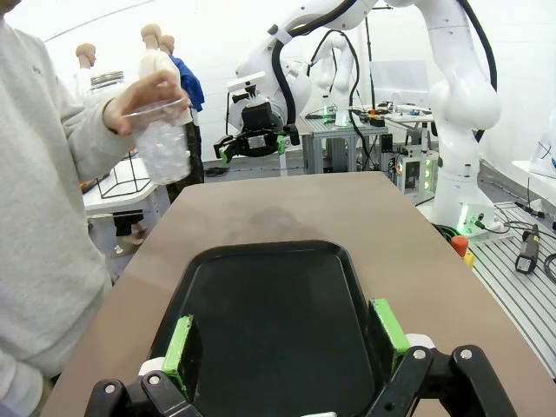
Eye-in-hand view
Looking at point (216,82) and the black tray located at (268,322), the one further back is point (216,82).
The estimated distance from the black tray located at (268,322) to point (520,94) is 3.1 metres.
Along the camera's viewing axis, point (420,175) is 2.5 metres out.
The z-distance from the camera to point (520,94) is 2.1 metres.
The actual distance between point (420,175) and point (258,242) is close to 2.3 metres.
The distance between the lens and point (258,242) is 0.6 metres.
Point (297,351) has a depth from the camera of 0.3 metres.
